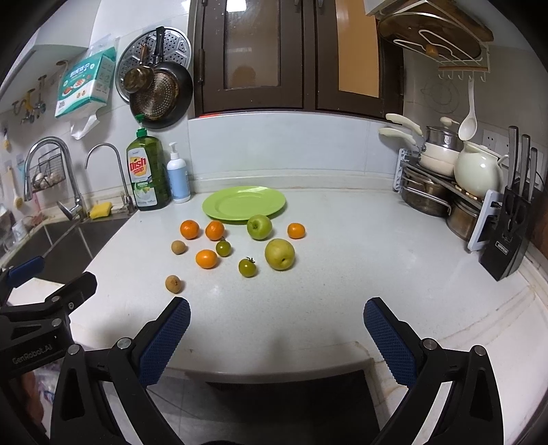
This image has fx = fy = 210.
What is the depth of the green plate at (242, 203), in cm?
56.3
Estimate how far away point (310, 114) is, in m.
0.569
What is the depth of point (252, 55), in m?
0.514
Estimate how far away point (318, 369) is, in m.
0.202
